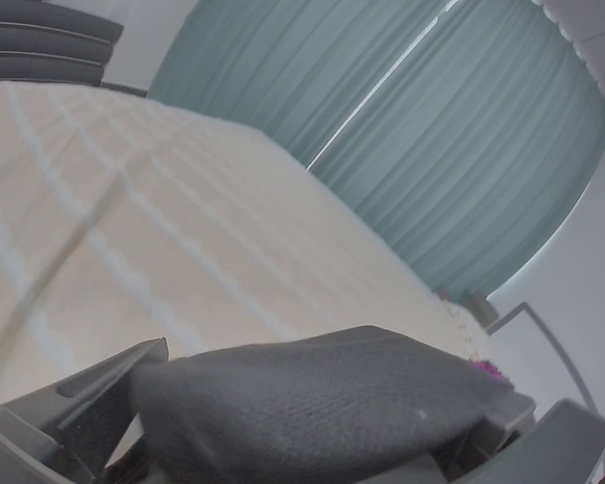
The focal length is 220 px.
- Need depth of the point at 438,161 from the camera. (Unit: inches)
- approximately 48.0 inches
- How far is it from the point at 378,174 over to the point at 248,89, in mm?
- approximately 1058 millimeters
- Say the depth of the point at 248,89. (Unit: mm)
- approximately 1275 millimeters
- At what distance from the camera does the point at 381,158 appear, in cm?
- approximately 128.5 centimeters
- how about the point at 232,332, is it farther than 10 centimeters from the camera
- yes
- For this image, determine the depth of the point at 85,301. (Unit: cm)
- approximately 9.9 centimeters
